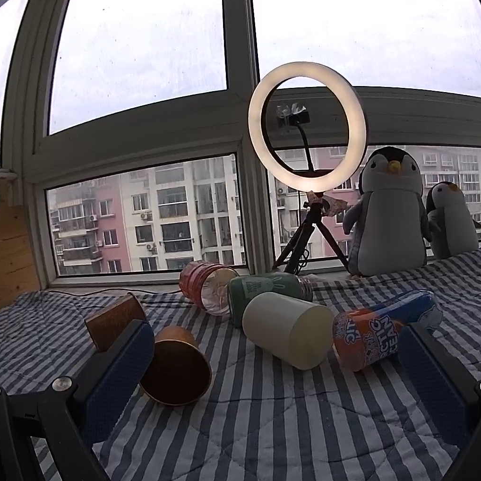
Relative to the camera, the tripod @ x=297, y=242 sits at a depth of 60 cm.
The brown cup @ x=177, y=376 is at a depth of 28 cm.
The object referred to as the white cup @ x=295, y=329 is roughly 11 cm long.
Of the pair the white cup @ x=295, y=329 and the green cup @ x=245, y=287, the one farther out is the green cup.
